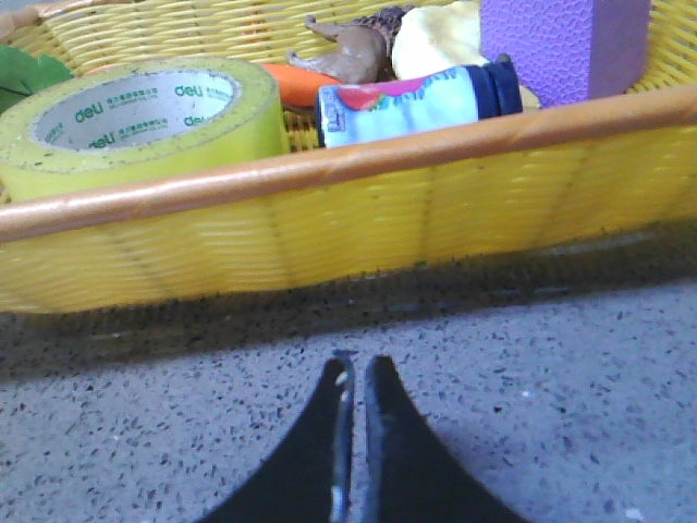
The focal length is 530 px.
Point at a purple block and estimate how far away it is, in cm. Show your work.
Pixel: (574, 49)
Opposite edges: (482, 53), (645, 53)
Apparent size = 645 − 482 = 163 px
Physical size ≈ 8.2 cm
Distance from the camera = focal length × physical size / apparent size = 530 × 8.2 / 163 = 26.7 cm
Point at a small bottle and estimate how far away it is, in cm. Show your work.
Pixel: (461, 95)
Opposite edges: (317, 119), (518, 83)
Apparent size = √((518 − 317)² + (119 − 83)²) = 204 px
Physical size ≈ 7.7 cm
Distance from the camera = focal length × physical size / apparent size = 530 × 7.7 / 204 = 20.0 cm
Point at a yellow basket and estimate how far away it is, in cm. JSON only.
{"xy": [582, 171], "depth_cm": 14.4}
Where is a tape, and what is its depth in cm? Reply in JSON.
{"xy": [158, 119], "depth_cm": 25.7}
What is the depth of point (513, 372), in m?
0.164
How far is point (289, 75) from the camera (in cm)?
29.0
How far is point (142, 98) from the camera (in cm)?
24.9
